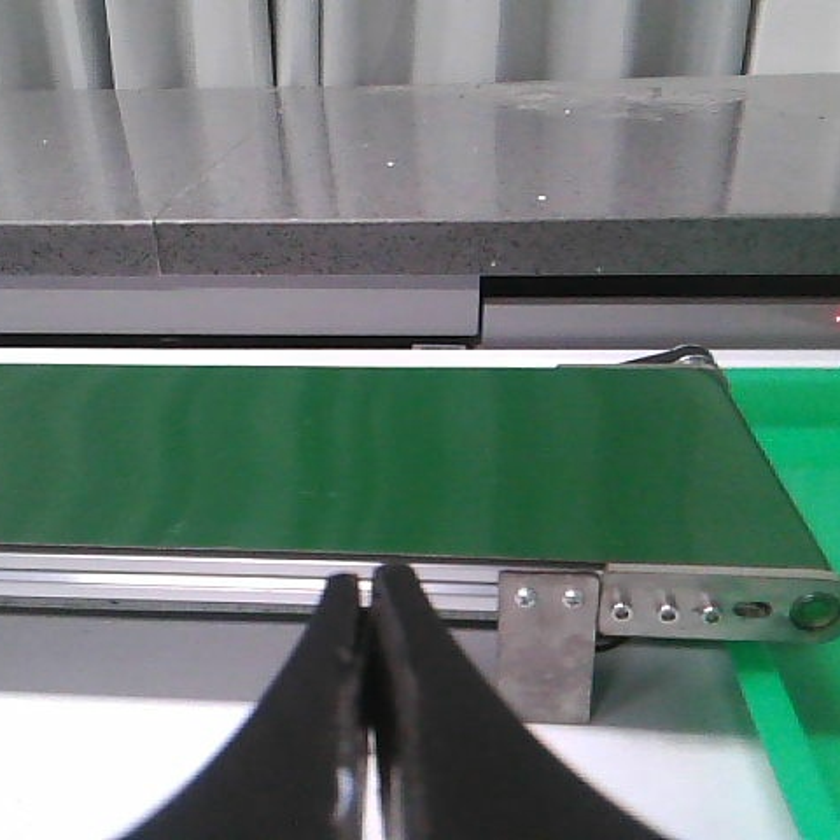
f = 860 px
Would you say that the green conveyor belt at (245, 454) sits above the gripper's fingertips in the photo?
Yes
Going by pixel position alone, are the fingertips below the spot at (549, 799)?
No
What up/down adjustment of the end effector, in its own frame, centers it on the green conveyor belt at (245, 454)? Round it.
Down 8cm
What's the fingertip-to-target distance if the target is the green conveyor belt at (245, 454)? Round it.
Around 25cm
